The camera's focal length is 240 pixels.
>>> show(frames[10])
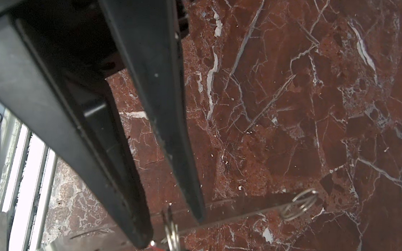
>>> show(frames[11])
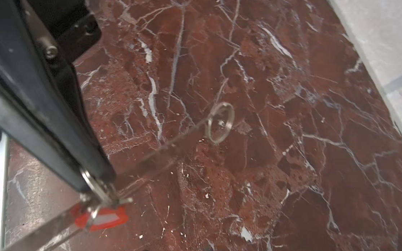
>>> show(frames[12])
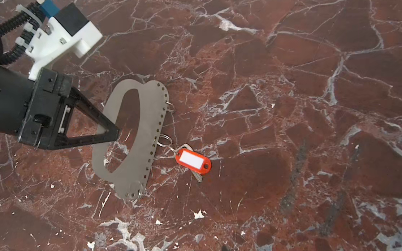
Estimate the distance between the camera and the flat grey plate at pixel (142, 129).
35.5 cm
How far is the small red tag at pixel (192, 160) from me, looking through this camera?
31.7 cm
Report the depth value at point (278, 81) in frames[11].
50.8 cm
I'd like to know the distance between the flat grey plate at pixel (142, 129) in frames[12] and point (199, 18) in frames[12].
22.3 cm
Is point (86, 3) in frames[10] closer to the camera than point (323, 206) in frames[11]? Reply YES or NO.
YES
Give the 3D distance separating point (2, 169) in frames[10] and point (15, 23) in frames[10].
37.6 cm
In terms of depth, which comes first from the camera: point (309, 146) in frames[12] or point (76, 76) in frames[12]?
point (309, 146) in frames[12]
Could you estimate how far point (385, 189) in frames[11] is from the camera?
47.1 cm
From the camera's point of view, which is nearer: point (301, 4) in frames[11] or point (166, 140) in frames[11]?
point (166, 140) in frames[11]
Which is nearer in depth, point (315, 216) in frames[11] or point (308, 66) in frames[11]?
point (315, 216) in frames[11]
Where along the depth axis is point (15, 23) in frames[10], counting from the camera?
6.2 cm
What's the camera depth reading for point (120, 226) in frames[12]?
29.9 cm
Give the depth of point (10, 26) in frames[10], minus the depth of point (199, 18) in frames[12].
-38.1 cm
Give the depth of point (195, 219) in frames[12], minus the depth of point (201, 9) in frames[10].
-16.0 cm
